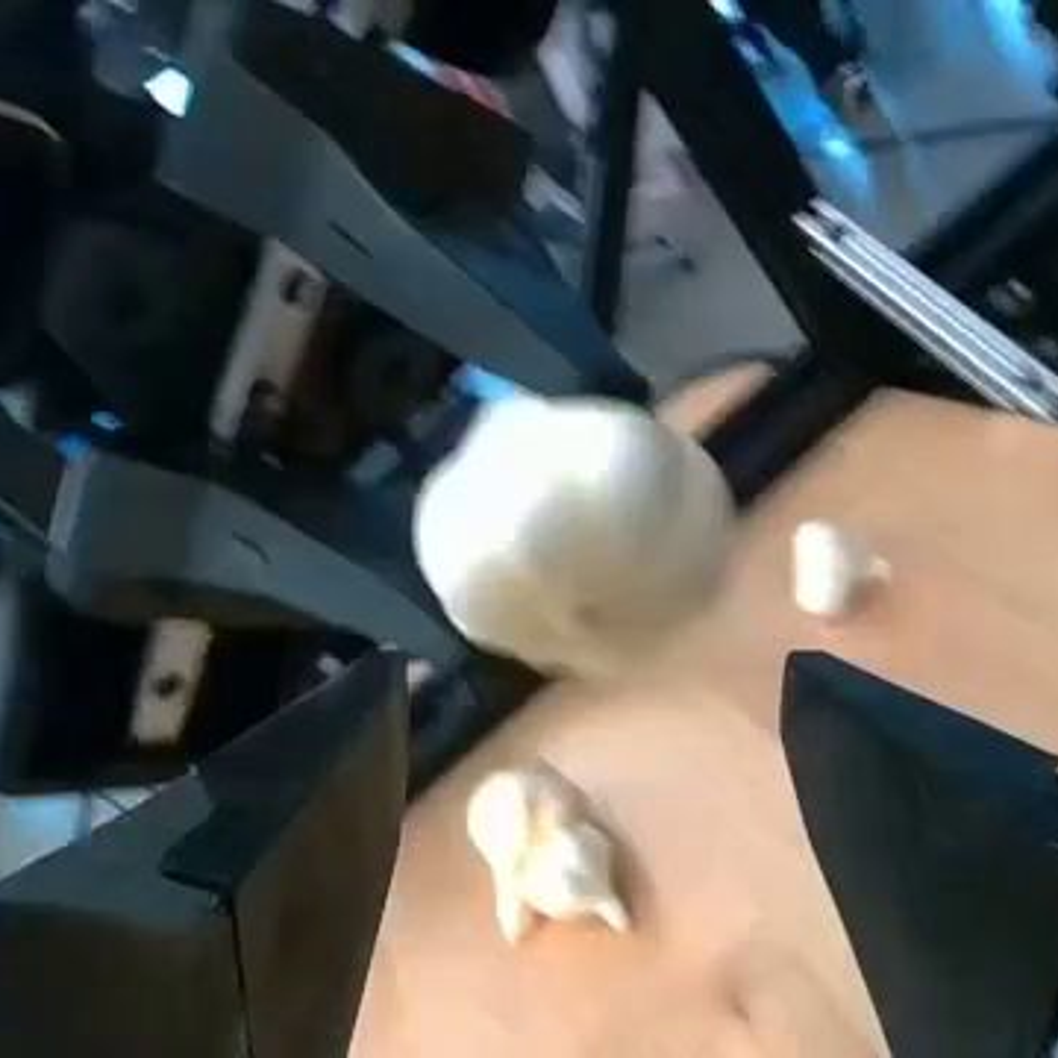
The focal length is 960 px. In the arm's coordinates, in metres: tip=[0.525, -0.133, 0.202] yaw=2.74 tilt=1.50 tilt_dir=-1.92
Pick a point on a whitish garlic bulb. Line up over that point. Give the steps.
Whitish garlic bulb: at (577, 512)
Spot straight below the gripper: (610, 704)
Offset right in the picture ≈ 0.011 m, after correcting for the viewing angle (in raw pixels, the point is left of the landing spot)
Offset up in the picture ≈ -0.001 m
Picture right, in the arm's axes = (cos(yaw), sin(yaw)) = (cos(2.74), sin(2.74)) = (-0.920, 0.391)
Picture up, in the arm's axes = (-sin(yaw), cos(yaw)) = (-0.391, -0.920)
Move = offset right × picture right + offset up × picture up = 0.011 × (-0.920, 0.391) + (-0.001) × (-0.391, -0.920) = (-0.010, 0.005) m
Target = tip + move = (0.525, -0.133) + (-0.010, 0.005) = (0.515, -0.128) m
Distance to move = √((-0.010)² + 0.005²) = 0.011 m
Lined up already (within 0.02 m)? 0.011 < 0.02, so yes
